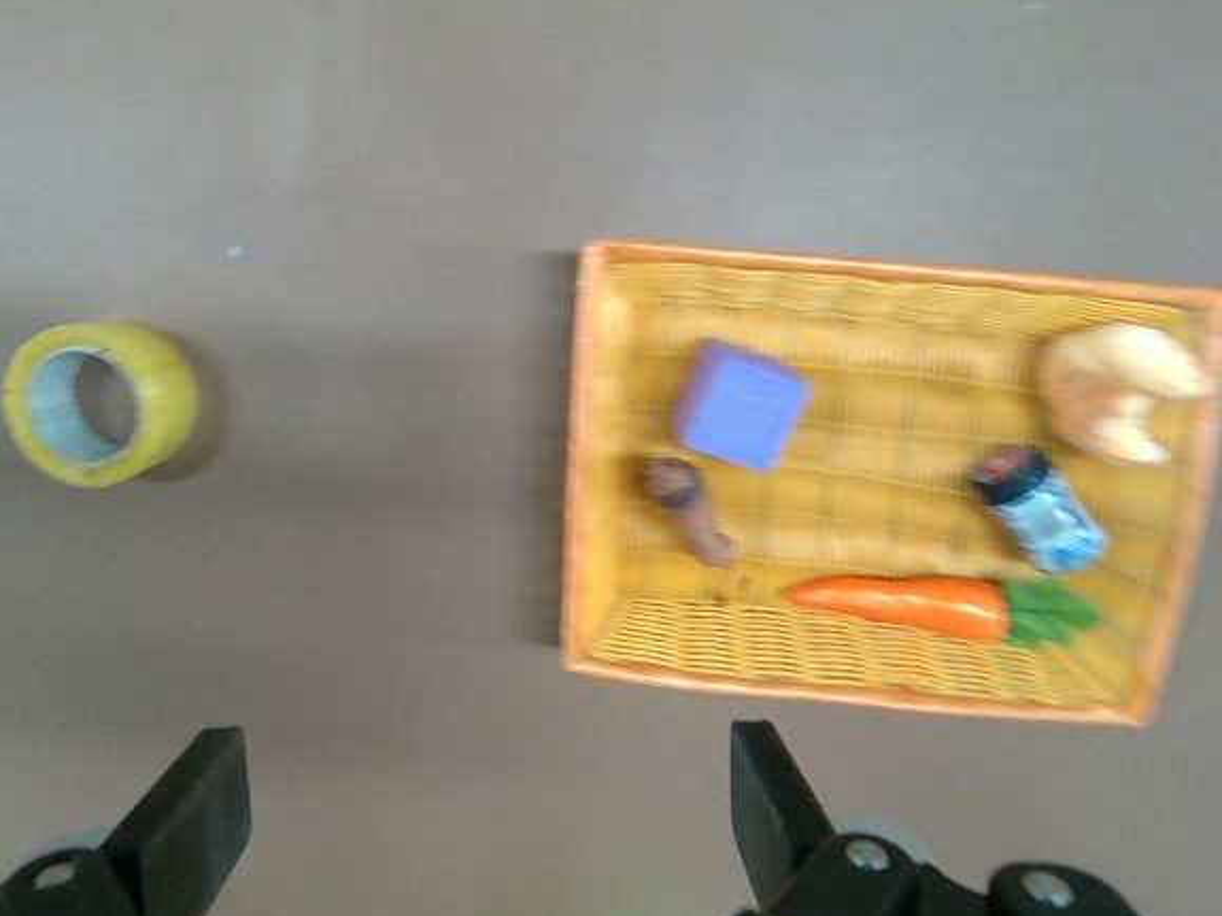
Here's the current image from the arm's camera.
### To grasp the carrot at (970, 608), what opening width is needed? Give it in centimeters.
3.8 centimeters

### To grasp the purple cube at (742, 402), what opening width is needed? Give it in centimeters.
7.1 centimeters

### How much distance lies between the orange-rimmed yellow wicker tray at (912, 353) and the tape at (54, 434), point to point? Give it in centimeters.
58.3 centimeters

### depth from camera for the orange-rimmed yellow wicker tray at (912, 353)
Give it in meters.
0.549 meters

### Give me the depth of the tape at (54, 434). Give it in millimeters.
556 millimeters

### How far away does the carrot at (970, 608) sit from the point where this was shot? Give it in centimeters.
55.7 centimeters

